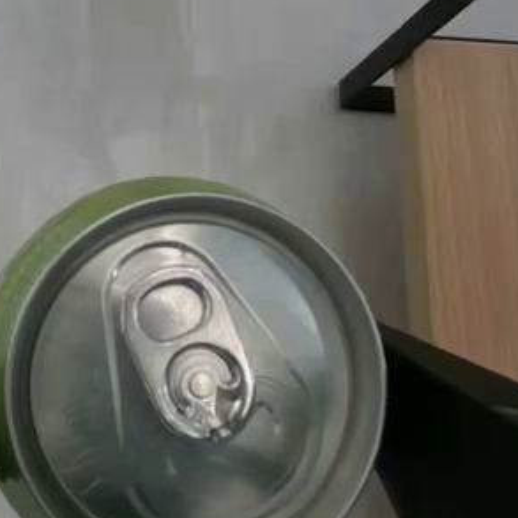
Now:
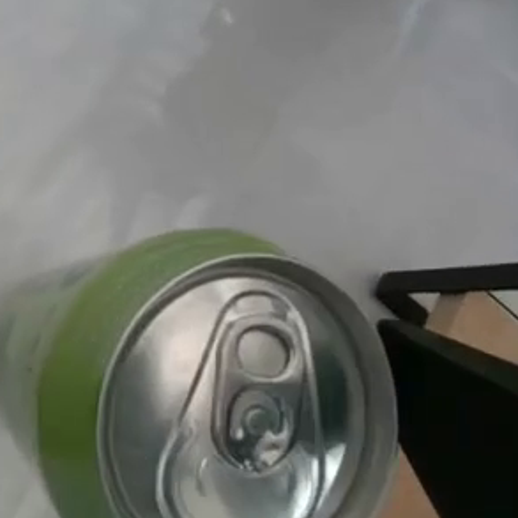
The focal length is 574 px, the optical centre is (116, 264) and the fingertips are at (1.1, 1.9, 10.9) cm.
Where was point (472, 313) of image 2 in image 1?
[432, 64]
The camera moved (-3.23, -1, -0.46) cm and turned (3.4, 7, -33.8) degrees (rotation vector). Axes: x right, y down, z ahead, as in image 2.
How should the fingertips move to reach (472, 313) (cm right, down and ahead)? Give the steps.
Same point in image 1: (432, 64)
Lens distortion: small
Without the rotation = (432, 64) rotated by (-3.4, -7, 33.8) degrees = (390, 285)
Disparity in x = 390 − 472 = -82 px
Pixels from centre = 390 − 116 = 274 px
Depth = (focal length × move right − pixels from centre × move ahead) ÷ disparity = (574 × (-3.23) − 274 × (-0.46)) ÷ (-82) = (-1854.02 − (-126.04)) ÷ (-82) = -1727.98 ÷ (-82) = 21.1 cm
Right of the camera ≈ 13.3 cm
Down from the camera ≈ 1.8 cm
Offset = (right, down, depth) − fingertips = (13.3, 1.8, 21.1) − (1.1, 1.9, 10.9) = (12.2, -0.1, 10.2) cm
Is that point where the fingertips would close? no
